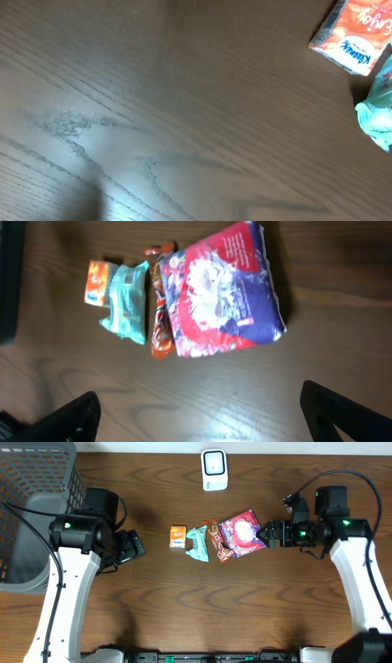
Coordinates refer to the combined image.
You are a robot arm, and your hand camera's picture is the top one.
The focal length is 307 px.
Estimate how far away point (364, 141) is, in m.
0.32
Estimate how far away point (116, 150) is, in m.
0.31
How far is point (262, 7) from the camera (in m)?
0.28
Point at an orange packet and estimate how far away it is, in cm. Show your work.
Pixel: (362, 22)
Endpoints: (335, 3), (390, 40)
Span in the image = √((390 - 335)² + (40 - 3)²) = 66 px
True span ≈ 5.5 cm
Depth = focal length × true span / span in the image = 307 × 5.5 / 66 = 25.6 cm
